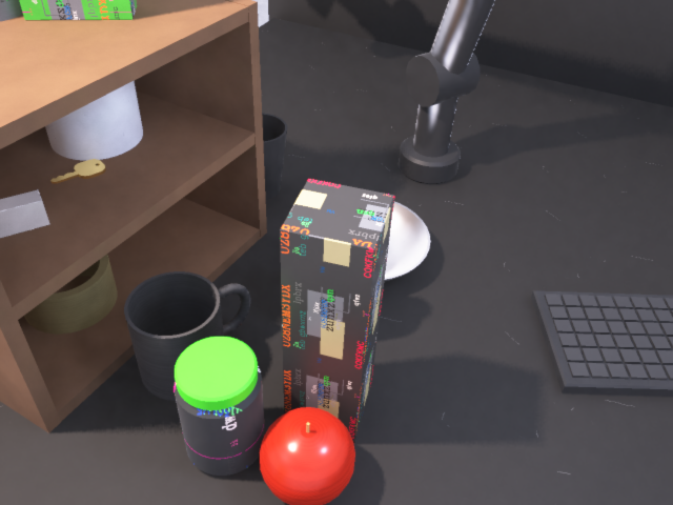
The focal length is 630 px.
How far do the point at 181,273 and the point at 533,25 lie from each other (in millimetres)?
814

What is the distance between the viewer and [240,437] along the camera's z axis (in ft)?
1.621

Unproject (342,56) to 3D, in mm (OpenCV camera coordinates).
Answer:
(11, -367, 1172)

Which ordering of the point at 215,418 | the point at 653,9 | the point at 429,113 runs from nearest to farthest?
the point at 215,418, the point at 429,113, the point at 653,9

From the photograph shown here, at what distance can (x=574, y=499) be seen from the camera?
0.525 meters

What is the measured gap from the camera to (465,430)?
571 mm

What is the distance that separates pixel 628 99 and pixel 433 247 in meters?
0.567

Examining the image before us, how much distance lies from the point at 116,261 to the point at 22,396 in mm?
206

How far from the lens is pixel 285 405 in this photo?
0.547 meters

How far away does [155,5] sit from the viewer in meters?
0.572

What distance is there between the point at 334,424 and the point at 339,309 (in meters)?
0.104

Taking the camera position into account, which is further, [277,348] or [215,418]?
[277,348]

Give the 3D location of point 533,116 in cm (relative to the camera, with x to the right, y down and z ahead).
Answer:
(32.3, -22.3, 102.6)

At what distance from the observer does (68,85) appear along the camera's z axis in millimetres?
449

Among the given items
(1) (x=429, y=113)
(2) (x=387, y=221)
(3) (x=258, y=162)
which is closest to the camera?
(2) (x=387, y=221)

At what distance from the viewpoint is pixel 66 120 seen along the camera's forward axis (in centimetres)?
58.6

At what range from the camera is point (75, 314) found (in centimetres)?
60.9

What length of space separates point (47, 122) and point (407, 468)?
0.395 metres

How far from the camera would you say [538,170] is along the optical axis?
2.962 ft

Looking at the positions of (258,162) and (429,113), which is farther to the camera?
(429,113)

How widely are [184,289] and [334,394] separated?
0.185 meters

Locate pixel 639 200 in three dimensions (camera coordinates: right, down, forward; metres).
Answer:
(0.415, -0.071, 0.858)
